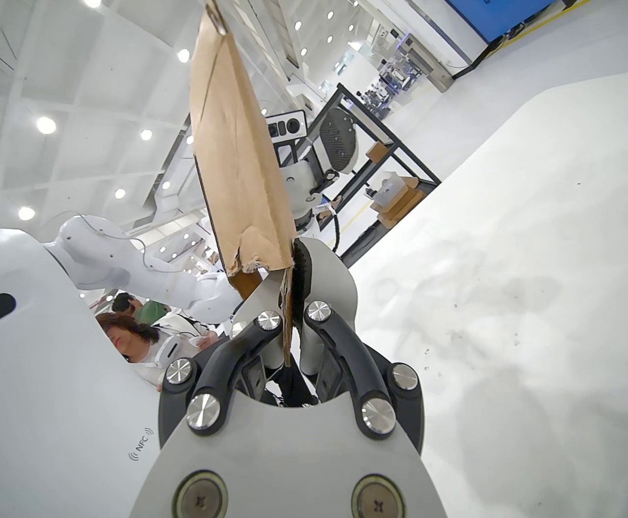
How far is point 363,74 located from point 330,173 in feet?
19.654

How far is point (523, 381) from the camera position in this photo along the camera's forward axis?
0.569ft

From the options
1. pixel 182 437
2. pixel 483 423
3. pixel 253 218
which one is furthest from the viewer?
pixel 483 423

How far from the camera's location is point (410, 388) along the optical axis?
0.225 feet

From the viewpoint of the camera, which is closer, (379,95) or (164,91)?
(164,91)

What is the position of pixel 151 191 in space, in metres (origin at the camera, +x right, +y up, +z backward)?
(-2.862, 1.125, -4.372)

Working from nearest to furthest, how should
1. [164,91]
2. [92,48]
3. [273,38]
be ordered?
1. [92,48]
2. [164,91]
3. [273,38]

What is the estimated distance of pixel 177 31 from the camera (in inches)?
111.41

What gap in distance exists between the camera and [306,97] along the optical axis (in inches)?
209.19

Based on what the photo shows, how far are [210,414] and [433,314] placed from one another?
313 mm

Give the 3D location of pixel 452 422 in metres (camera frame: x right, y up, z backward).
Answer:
(0.134, -0.153, -0.199)

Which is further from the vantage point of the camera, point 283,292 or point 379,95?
point 379,95

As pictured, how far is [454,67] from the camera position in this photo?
3253mm

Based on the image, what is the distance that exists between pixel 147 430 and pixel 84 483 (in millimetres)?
76

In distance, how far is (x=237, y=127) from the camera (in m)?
0.097

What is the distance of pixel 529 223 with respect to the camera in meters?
0.259

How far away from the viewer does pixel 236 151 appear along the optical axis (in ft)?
0.323

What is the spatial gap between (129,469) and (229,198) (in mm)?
346

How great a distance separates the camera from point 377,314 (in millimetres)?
400

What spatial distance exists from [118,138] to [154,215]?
1.825 m

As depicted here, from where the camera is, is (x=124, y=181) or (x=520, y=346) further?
(x=124, y=181)

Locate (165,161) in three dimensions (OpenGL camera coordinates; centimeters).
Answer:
(-247.7, 160.1, -416.6)

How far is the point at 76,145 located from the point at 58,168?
33.9cm
